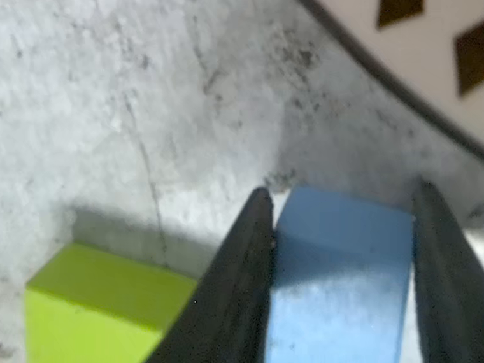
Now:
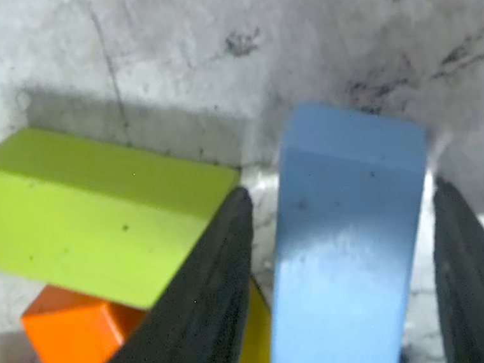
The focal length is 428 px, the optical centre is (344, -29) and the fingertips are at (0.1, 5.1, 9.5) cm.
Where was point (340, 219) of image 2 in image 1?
out of view
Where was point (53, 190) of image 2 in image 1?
[97, 318]
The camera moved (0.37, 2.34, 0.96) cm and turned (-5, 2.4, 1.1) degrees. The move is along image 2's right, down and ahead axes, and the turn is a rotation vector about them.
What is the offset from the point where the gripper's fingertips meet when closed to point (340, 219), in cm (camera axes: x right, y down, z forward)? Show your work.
In image 1: out of view, so can't triangulate
Estimated depth: about 8.0 cm
Right of the camera: about -0.1 cm
Down from the camera: about 4.3 cm
Offset = (right, down, depth) - fingertips = (-0.1, 4.3, 8.0) - (0.1, 5.1, 9.5) = (-0.2, -0.8, -1.5) cm
Would closing now pinch that exact spot? maybe
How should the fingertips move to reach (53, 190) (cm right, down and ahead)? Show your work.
In image 1: (97, 318)
Lens distortion: small, but non-square pixels can throw off triangulation
Estimated depth: about 9.5 cm
Right of the camera: about -6.4 cm
Down from the camera: about 4.6 cm
Offset = (right, down, depth) - fingertips = (-6.4, 4.6, 9.5) - (0.1, 5.1, 9.5) = (-6.5, -0.5, 0.0) cm
Would closing now pinch that exact spot? no
